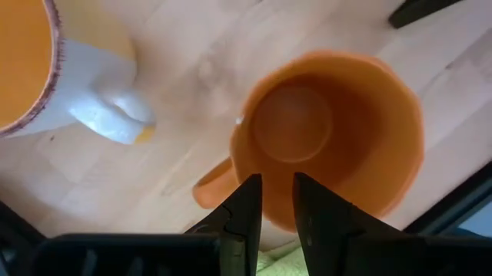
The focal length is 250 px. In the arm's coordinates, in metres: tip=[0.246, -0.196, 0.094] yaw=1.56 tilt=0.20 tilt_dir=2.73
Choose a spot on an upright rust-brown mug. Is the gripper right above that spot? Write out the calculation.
Upright rust-brown mug: at (330, 138)
Spot straight below the gripper: (254, 150)
Error right in the image ≈ 0.057 m
Error up in the image ≈ 0.008 m
Image right, in the arm's axes = (cos(yaw), sin(yaw)) = (cos(1.56), sin(1.56)) = (0.011, 1.000)
Image up, in the arm's axes = (-sin(yaw), cos(yaw)) = (-1.000, 0.011)
Move = error right * image right + error up * image up = 0.057 * (0.011, 1.000) + 0.008 * (-1.000, 0.011) = (-0.007, 0.057) m
Goal = tip + move = (0.246, -0.196) + (-0.007, 0.057) = (0.239, -0.139) m
Length of the move = sqrt((-0.007)^2 + 0.057^2) = 0.057 m
Lined up (within 0.02 m)? 0.057 >= 0.02, so no
